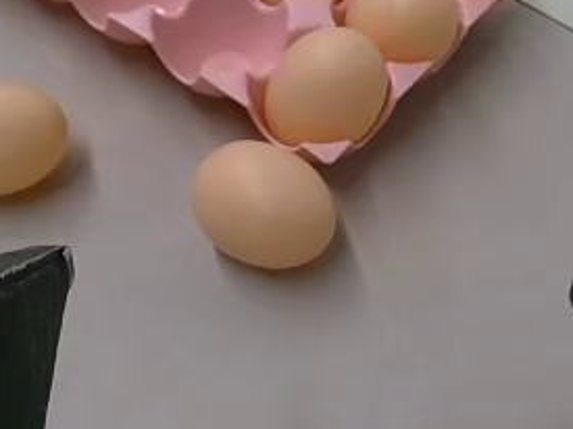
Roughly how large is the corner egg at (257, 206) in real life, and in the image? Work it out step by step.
Real size ≈ 4.5 cm
Edge pixels: (194, 206), (336, 206)
Apparent size = 336 - 194 = 142 px
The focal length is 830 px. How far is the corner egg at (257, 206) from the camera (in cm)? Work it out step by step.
Depth = focal length * real size / apparent size = 830 * 4.5 / 142 = 26.3 cm
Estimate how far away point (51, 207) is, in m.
0.29
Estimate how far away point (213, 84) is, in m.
0.29
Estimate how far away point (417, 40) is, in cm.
28.5
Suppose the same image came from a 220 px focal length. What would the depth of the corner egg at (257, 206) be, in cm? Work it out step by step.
Depth = focal length * real size / apparent size = 220 * 4.5 / 142 = 7.0 cm
